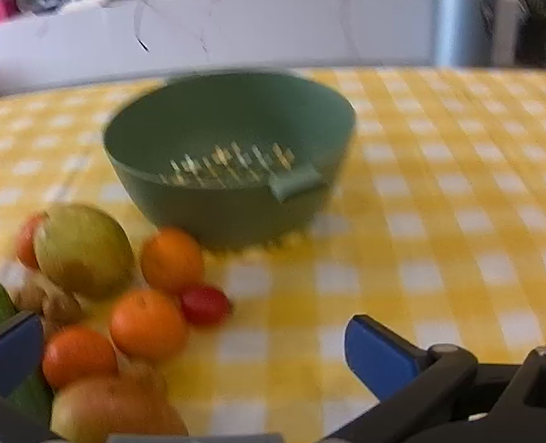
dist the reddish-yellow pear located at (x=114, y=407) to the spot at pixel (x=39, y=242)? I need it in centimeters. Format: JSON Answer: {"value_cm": 15.1}
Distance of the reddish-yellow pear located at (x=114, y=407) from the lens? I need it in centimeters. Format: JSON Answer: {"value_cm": 18.9}
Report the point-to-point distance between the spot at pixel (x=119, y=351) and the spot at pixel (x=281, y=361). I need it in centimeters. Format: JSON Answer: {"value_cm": 9.9}
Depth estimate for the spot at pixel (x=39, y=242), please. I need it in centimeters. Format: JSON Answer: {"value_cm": 29.0}
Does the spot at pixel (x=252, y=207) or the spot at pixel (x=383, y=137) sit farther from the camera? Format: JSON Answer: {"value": "spot at pixel (x=383, y=137)"}
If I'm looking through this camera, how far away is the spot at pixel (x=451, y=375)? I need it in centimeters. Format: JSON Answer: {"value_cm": 8.3}
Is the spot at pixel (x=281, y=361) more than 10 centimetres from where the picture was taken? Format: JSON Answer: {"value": true}
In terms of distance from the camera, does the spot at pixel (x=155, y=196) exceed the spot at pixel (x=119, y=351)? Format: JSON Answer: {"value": true}
